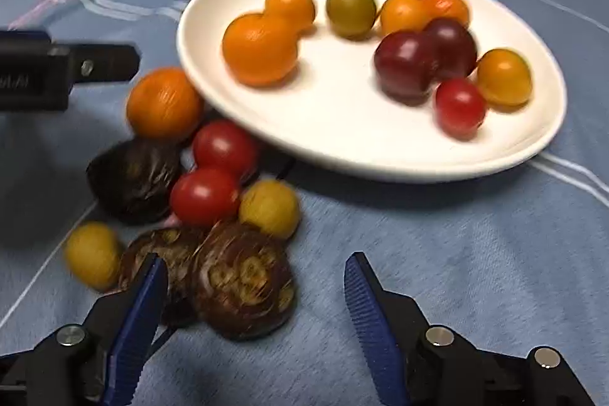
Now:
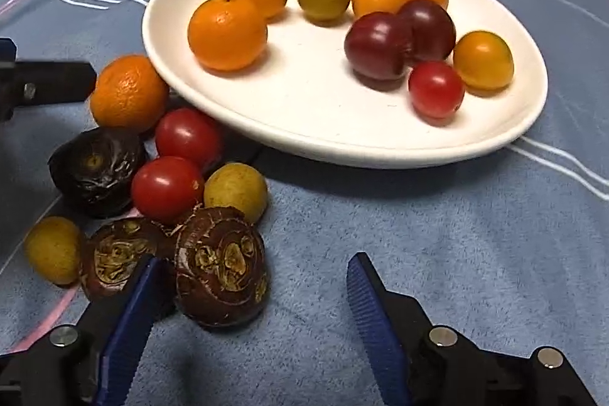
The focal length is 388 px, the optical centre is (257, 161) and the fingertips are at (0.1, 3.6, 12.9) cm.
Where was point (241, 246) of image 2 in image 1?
[260, 259]
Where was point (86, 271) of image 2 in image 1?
[126, 277]
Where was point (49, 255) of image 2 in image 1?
[88, 260]
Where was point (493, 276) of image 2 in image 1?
[511, 285]
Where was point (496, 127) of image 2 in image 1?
[517, 143]
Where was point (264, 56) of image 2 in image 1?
[294, 71]
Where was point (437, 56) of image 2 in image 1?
[460, 73]
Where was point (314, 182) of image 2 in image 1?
[344, 195]
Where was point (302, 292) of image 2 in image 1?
[334, 299]
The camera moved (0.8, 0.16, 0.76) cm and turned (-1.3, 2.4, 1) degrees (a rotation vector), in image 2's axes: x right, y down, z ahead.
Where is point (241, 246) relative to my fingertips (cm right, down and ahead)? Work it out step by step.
Match in image 1: (260, 259)
Lens distortion: small
With the camera's turn undone = (260, 259) rotated by (1.3, -2.4, -1) degrees = (245, 250)
Shift in x = 245 - 241 = 4 px, too small to triangulate
Estimated depth ≈ 12.9 cm
Right of the camera = (x - centre x) · depth / focal length = (241 - 257) · 12.9 / 388 = -0.5 cm
Down from the camera = (y - centre y) · depth / focal length = (246 - 161) · 12.9 / 388 = 2.8 cm
Offset = (right, down, depth) - fingertips = (-0.5, 2.8, 12.9) - (0.1, 3.6, 12.9) = (-0.6, -0.8, 0.0) cm
Would the fingertips close on that exact spot? yes
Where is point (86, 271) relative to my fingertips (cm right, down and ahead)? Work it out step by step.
Match in image 1: (126, 277)
Lens distortion: too large to triangulate
Estimated depth ≈ 12.9 cm
Right of the camera ≈ -6.3 cm
Down from the camera ≈ 4.0 cm
Offset = (right, down, depth) - fingertips = (-6.3, 4.0, 12.9) - (0.1, 3.6, 12.9) = (-6.4, 0.4, 0.0) cm
Would the fingertips close on that exact spot? no
